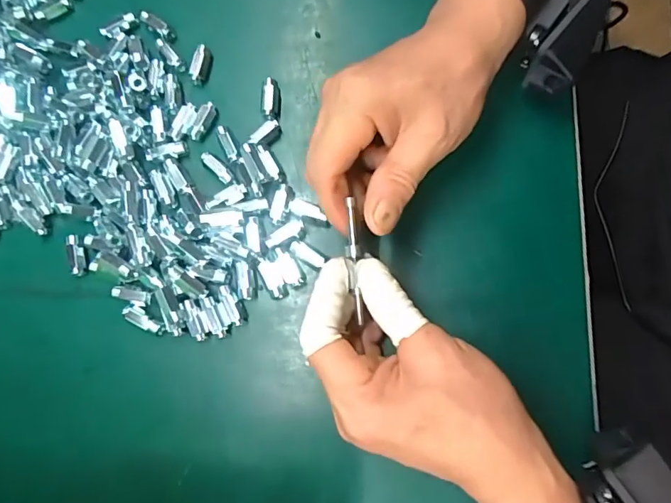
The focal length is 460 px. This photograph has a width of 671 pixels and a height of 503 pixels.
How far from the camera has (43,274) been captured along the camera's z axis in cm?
31.7

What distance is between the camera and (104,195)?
309 mm

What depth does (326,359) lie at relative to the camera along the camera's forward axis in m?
0.22

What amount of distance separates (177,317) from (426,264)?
160 mm

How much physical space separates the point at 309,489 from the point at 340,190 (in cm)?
18.1

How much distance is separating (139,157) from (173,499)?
223 mm

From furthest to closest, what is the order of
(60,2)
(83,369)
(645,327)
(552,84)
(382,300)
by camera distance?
(645,327)
(60,2)
(83,369)
(552,84)
(382,300)

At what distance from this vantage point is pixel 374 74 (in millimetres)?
237

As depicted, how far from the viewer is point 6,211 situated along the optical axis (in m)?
0.32

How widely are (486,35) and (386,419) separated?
206 mm

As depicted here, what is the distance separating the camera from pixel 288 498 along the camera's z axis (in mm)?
278

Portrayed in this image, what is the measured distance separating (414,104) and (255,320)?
166mm

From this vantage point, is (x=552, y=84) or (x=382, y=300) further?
(x=552, y=84)

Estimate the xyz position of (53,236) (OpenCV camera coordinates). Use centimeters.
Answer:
(-19.7, -1.1, 31.9)

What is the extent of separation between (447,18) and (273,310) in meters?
0.20

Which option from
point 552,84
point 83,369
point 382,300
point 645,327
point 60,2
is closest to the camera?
point 382,300

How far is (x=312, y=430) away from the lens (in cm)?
28.7

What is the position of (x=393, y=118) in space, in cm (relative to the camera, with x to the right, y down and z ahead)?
(3.0, -6.9, 23.8)

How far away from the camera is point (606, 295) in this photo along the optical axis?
0.43 metres

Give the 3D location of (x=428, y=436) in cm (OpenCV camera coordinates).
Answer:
(4.3, 8.5, 21.4)

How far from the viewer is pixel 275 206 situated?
30.1 centimetres

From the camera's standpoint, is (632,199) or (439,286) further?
(632,199)

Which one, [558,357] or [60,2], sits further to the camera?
[60,2]
